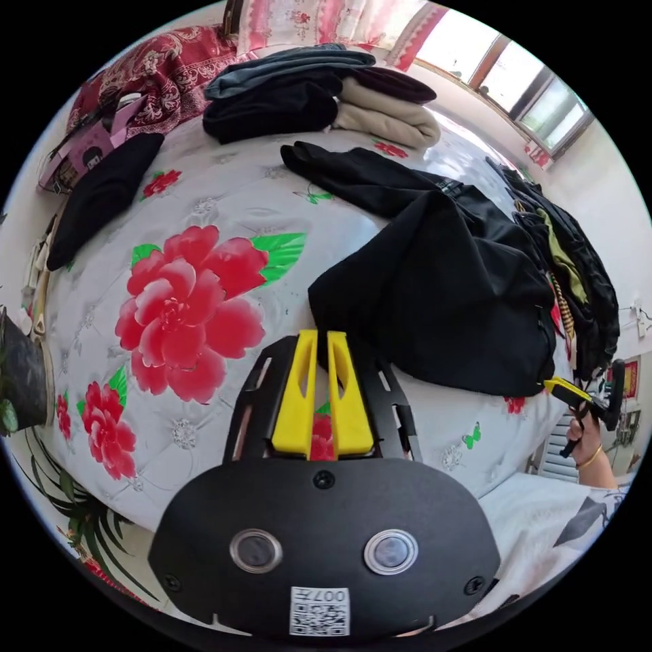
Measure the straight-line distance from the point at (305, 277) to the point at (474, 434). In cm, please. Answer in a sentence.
Between the point at (305, 277) and the point at (474, 434), the distance is 25.4 cm.
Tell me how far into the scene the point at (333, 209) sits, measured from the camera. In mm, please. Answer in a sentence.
From the viewpoint of this photo, the point at (333, 209) is 195 mm away.
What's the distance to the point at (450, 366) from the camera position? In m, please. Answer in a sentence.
Looking through the camera, the point at (450, 366) is about 0.154 m away.
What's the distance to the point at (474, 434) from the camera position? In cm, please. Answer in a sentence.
In this image, the depth of the point at (474, 434) is roughly 16.2 cm.
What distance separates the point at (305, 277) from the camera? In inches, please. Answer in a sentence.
The z-distance from the camera to the point at (305, 277) is 6.7 in.
